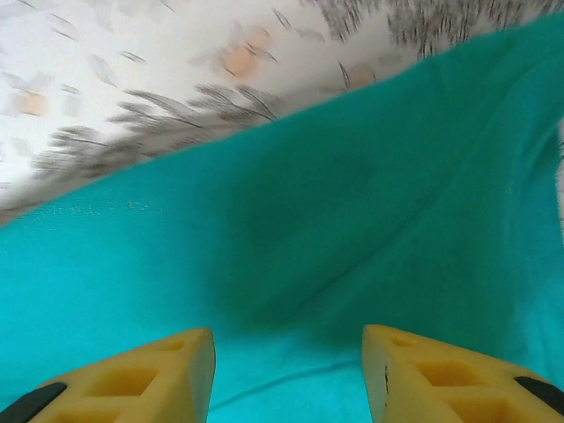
Tell me which way, left or right, the TCP should go for the cloth near (349, 213).
Right

How far forward, along the gripper's axis, is the cloth near (349, 213) from the tips of the jaws? Give it in centimetres. Roughly is fine.
4 cm

Would the jaws have to travel up or down in the wrist-cam image to be aimed directly at the cloth near (349, 213)?
Up

